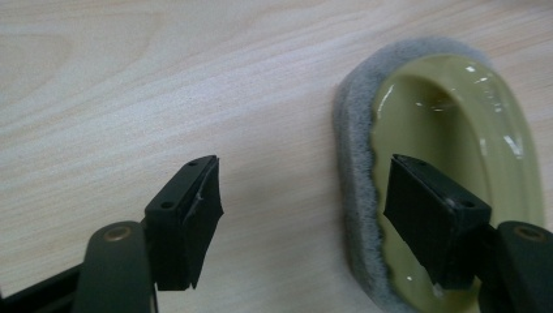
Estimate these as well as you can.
pixel (x=261, y=121) observed depth:
5.6 inches
pixel (x=277, y=101) depth (from camera):
5.6 inches
estimated depth of pixel (x=420, y=176):
3.2 inches
